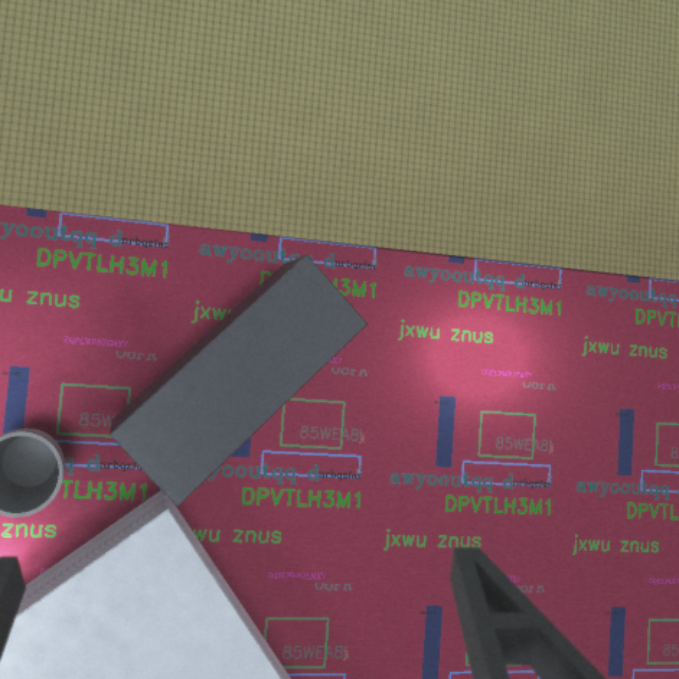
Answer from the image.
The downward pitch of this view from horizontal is 74 degrees.
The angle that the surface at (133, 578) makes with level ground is 0 degrees.
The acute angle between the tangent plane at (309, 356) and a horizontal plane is 0 degrees.
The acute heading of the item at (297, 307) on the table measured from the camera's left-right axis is 42 degrees.
